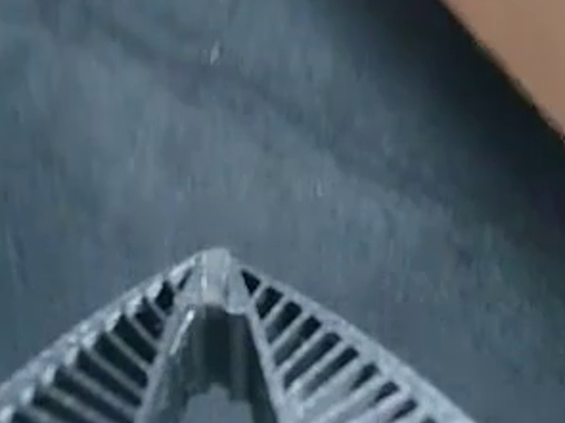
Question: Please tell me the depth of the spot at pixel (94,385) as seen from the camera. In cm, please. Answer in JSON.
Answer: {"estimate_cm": 9.8}

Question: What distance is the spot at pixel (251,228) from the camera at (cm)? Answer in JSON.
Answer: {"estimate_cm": 18.2}

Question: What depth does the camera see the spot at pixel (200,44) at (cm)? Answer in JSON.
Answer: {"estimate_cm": 19.5}

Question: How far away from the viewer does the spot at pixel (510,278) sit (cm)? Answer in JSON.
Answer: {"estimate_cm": 19.7}

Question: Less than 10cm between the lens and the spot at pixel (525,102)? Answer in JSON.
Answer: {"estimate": false}

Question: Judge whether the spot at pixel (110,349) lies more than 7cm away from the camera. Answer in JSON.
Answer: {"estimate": true}

